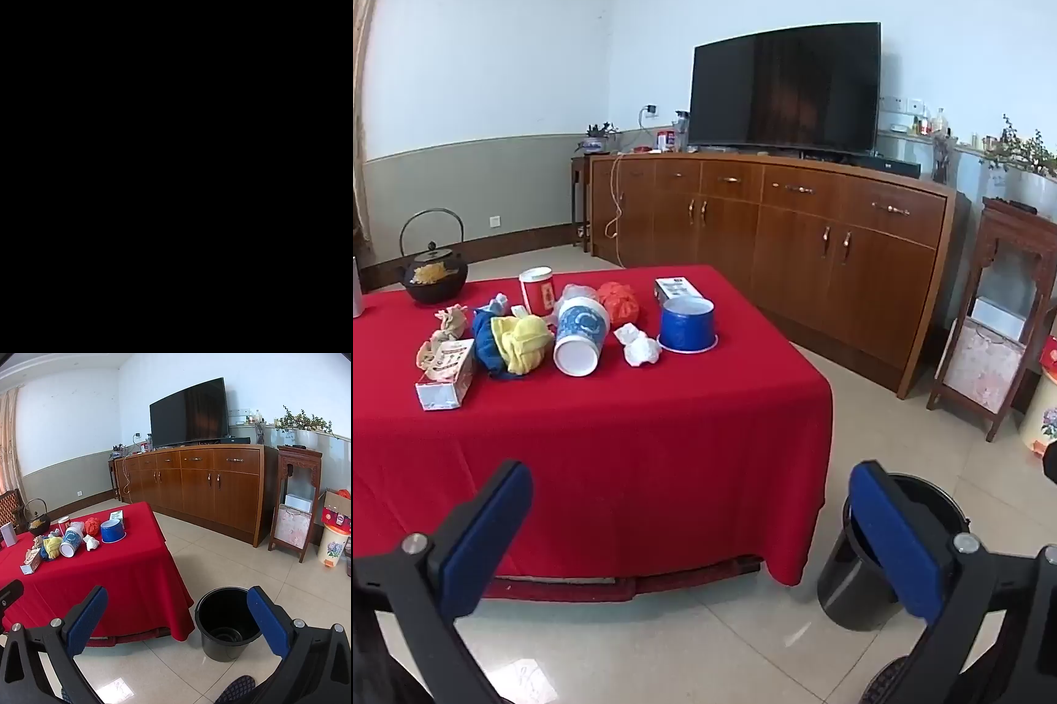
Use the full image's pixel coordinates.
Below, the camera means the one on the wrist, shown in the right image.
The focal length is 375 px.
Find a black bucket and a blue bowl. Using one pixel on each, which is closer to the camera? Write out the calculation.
Black bucket: pixel (866, 563), depth ≈ 42.0 cm
Blue bowl: pixel (686, 324), depth ≈ 47.6 cm
Compare the depths: 42.0 < 47.6
Closer to the camera: black bucket
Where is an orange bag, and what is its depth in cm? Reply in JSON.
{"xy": [616, 300], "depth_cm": 53.1}
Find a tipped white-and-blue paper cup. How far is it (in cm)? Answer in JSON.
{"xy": [580, 336], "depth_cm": 40.3}
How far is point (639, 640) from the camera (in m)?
0.510
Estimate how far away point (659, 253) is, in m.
2.032
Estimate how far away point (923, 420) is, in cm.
109.5
